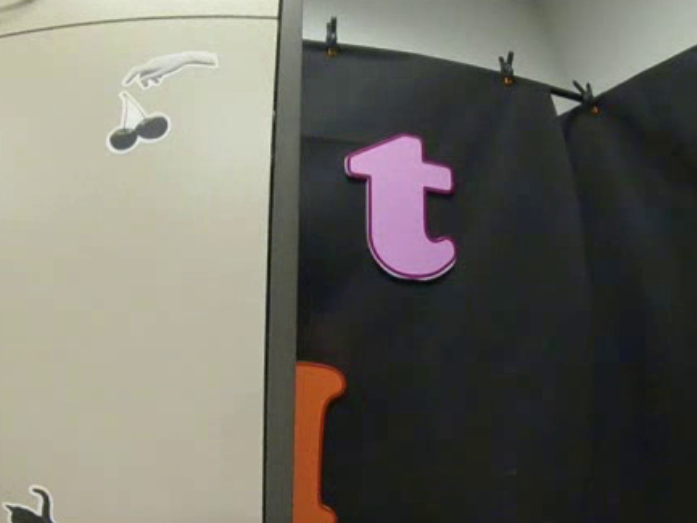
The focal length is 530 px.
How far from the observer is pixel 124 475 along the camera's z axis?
24.4cm

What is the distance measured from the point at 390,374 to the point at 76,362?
53.6 centimetres

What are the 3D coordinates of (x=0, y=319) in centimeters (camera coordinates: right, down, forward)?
(-20.1, 2.9, 24.8)

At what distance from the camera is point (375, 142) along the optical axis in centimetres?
81.1

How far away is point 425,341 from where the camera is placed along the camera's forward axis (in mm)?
753

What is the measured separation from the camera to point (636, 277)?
85.6 cm

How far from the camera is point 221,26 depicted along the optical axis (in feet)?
1.116

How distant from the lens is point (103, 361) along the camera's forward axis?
25.9 centimetres

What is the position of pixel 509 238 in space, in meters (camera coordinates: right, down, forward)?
(0.273, -0.052, 0.849)

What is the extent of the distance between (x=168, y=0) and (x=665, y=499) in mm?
1018

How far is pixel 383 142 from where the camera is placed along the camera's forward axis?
804 millimetres

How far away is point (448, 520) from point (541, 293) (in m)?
0.453

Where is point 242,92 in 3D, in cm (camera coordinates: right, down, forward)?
(-6.7, -13.2, 32.6)

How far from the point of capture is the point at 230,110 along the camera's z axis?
32.1cm

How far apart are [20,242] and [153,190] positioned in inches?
3.51

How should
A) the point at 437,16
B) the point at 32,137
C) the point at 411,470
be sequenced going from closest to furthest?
the point at 32,137 < the point at 411,470 < the point at 437,16

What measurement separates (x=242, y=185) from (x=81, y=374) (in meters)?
0.158

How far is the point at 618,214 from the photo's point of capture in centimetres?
91.4

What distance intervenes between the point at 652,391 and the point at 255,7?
0.870 m

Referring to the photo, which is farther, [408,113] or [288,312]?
[408,113]

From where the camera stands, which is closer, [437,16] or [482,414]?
[482,414]

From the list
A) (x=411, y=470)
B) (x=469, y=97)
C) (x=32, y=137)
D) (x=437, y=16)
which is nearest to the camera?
(x=32, y=137)

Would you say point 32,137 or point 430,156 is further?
point 430,156
